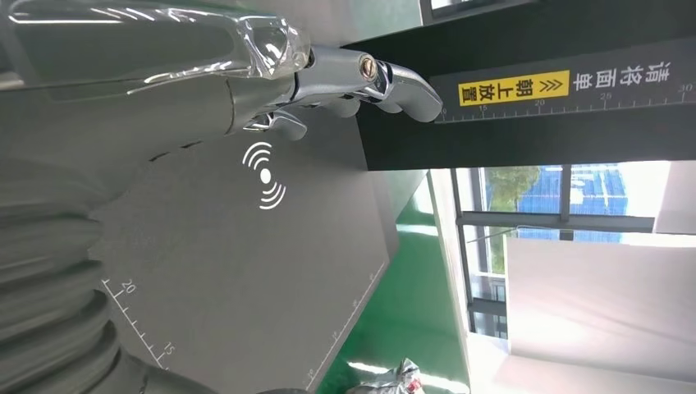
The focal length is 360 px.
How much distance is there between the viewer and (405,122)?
1.014 ft
